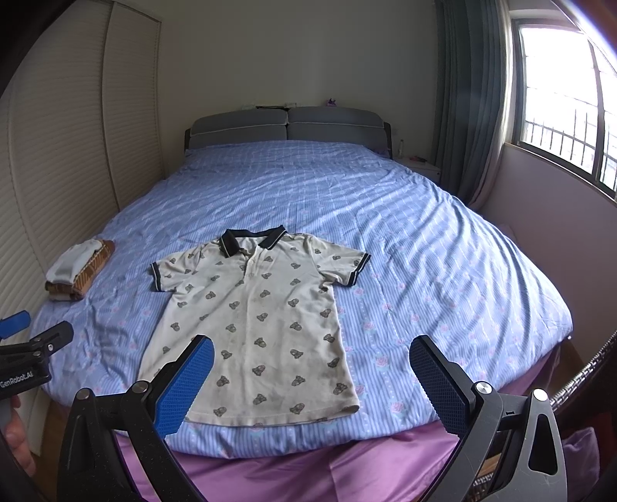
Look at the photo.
Range to the spot at pixel (292, 397)? Roughly is fine. 31cm
Are the camera and the spot at pixel (148, 367) separated by more than 10cm? yes
What's the camera's distance to the spot at pixel (349, 430)? Roughly is fine. 26cm
What's the camera depth reading for the spot at pixel (407, 451)? Roughly is fine. 24cm
In this picture, how far from the camera is the spot at pixel (461, 128)? Roughly is fine. 157cm
Guess how far the spot at pixel (278, 275) is from the lens. Roughly is fine. 52cm
